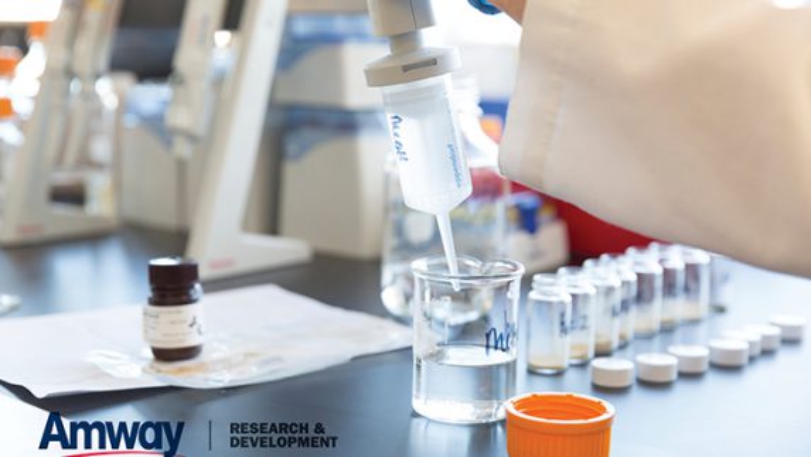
Query: which one is more distant the clear plastic tube or the glass vial @ (x=173, y=310)
Result: The glass vial, I'd say.
Query: The clear plastic tube less wide than 0.03 metres? (yes/no)
Result: No.
Query: Find the depth of the black bottle cap @ (x=171, y=272). Round it.
Result: The black bottle cap @ (x=171, y=272) sits about 1.2 metres away.
Query: With the gripper opened to 0.023 metres, will the glass vial @ (x=173, y=310) fit between the fingers? (yes/no)
Result: No.
